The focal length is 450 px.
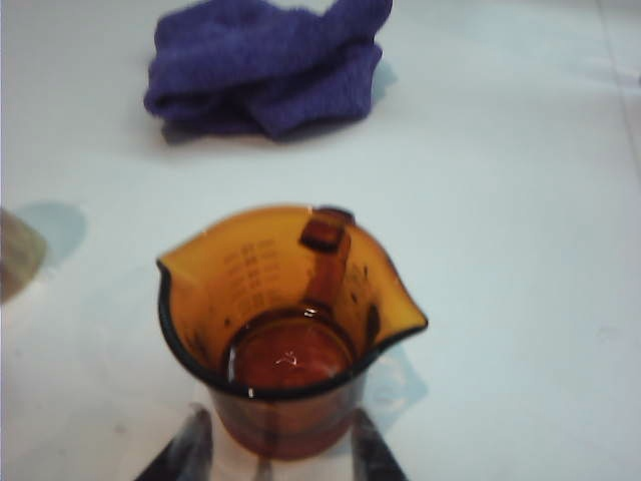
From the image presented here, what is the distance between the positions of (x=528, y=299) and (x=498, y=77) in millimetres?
184

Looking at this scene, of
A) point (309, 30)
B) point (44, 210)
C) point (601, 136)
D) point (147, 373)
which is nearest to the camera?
point (147, 373)

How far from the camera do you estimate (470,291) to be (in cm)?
18.9

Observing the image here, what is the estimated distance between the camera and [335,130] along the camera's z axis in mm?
263

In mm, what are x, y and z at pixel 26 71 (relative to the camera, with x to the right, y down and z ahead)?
(-197, -110, 299)

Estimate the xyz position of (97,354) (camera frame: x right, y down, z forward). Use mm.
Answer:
(-82, 41, 165)

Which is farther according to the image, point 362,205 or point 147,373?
point 362,205

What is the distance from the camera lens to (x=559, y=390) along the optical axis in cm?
16.1

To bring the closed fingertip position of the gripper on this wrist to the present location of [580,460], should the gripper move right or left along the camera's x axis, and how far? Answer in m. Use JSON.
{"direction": "right", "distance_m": 0.090}

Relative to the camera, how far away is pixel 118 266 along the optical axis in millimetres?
192

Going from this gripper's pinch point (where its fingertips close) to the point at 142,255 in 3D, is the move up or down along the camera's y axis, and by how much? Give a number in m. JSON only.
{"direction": "up", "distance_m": 0.030}

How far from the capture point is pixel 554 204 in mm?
226

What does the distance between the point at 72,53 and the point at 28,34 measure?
5.3 cm

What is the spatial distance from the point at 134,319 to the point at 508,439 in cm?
14.0

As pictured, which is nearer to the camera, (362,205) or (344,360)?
(344,360)

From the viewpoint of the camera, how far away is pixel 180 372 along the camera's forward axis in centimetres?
16.1

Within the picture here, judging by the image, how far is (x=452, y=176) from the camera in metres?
0.24

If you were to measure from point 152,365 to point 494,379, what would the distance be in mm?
122

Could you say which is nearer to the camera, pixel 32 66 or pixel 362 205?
pixel 362 205

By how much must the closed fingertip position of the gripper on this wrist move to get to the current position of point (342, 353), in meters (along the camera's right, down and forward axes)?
(0.015, 0.004, 0.067)

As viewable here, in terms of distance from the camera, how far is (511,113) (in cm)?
27.9

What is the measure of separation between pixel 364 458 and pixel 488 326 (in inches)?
4.40

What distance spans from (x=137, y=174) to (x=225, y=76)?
0.07 meters

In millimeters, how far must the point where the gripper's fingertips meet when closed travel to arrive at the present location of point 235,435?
53

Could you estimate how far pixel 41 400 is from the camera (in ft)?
0.50

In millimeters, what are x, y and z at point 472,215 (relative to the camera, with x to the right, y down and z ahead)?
(70, -11, 219)

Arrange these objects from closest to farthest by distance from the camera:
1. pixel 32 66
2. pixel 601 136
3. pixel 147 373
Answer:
1. pixel 147 373
2. pixel 601 136
3. pixel 32 66
